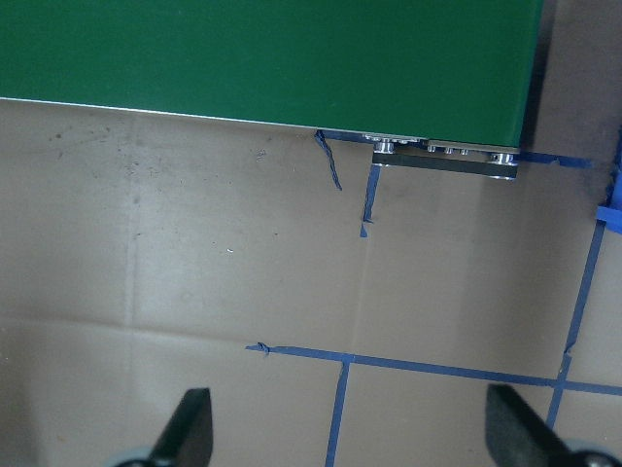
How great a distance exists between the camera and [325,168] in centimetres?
46.3

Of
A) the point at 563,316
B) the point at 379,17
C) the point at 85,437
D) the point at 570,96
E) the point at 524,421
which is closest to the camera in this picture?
the point at 524,421

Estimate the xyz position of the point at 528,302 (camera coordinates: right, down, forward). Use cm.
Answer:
(22.9, 7.3, 48.1)

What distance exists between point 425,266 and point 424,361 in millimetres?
109

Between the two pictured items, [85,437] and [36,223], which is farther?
[85,437]

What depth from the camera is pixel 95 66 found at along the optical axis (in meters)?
0.384

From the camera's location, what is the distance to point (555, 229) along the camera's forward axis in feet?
1.524

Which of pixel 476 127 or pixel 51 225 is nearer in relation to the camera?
pixel 476 127

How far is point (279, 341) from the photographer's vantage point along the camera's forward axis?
0.501 m

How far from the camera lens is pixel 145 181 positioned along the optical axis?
473 mm

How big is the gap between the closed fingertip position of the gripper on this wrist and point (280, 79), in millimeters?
292

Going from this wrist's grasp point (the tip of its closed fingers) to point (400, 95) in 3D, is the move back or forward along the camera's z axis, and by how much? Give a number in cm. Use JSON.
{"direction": "forward", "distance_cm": 21.9}

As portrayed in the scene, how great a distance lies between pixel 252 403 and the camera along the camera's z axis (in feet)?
1.697

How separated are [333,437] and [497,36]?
442mm

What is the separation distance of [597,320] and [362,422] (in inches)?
10.94

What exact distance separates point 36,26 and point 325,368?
0.428 metres

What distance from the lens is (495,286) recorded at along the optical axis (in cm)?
47.9

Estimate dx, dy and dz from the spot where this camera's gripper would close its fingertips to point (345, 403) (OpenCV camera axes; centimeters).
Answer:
(2.5, 13.5, 35.2)

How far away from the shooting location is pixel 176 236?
0.483 m

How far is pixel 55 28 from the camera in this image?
0.380 meters

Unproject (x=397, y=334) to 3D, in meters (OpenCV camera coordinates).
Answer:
(0.092, 0.110, 0.494)

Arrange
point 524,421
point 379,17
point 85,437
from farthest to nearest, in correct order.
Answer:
1. point 85,437
2. point 379,17
3. point 524,421

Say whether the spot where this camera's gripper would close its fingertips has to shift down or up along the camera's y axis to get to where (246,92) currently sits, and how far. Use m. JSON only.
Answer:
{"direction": "up", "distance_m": 0.177}

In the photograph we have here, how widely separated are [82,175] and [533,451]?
482 millimetres

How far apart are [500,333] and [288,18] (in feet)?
1.245

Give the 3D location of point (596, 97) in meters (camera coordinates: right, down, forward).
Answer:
(0.276, -0.132, 0.438)
